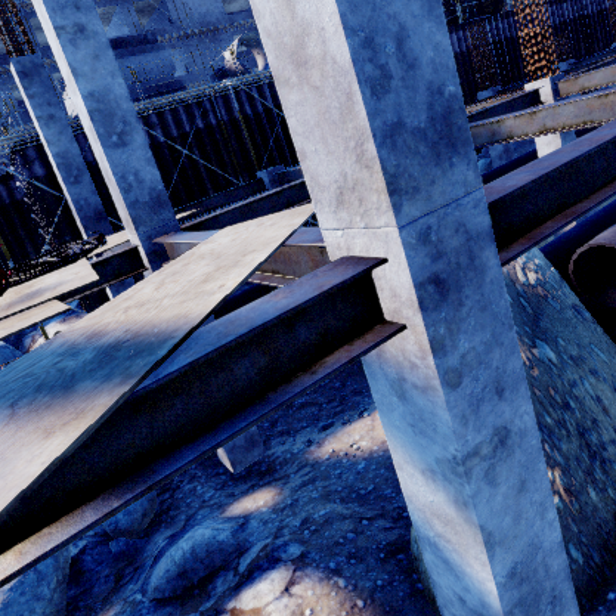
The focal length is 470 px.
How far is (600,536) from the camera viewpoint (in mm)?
4725

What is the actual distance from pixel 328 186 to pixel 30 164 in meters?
14.3

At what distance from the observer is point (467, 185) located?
2.34 m

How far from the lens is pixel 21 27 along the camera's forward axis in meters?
9.21

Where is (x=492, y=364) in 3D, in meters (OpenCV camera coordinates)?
(0.95, 0.27, 2.60)

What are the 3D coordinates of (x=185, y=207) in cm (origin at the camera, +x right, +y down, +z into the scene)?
(-321, -265, 1182)

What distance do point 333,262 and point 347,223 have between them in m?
0.22

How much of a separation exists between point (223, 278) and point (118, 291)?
9.08m

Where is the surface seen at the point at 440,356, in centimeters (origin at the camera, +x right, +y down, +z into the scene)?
(63, 22, 238)

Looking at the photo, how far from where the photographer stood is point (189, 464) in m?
1.86

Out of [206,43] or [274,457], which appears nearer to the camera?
[274,457]

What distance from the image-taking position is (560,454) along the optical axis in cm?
479

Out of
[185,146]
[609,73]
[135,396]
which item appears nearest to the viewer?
[135,396]

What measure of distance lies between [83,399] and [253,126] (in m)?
16.9

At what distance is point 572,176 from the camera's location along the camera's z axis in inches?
130

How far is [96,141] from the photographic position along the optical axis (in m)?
5.91

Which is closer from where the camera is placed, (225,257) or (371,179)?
(371,179)

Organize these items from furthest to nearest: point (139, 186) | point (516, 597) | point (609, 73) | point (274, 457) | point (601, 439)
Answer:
1. point (609, 73)
2. point (274, 457)
3. point (139, 186)
4. point (601, 439)
5. point (516, 597)

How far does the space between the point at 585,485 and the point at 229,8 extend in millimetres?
53841

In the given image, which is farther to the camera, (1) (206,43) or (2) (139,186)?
(1) (206,43)

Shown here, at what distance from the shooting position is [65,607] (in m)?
6.81

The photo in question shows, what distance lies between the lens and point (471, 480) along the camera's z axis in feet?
8.58

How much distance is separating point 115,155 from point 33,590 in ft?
19.5
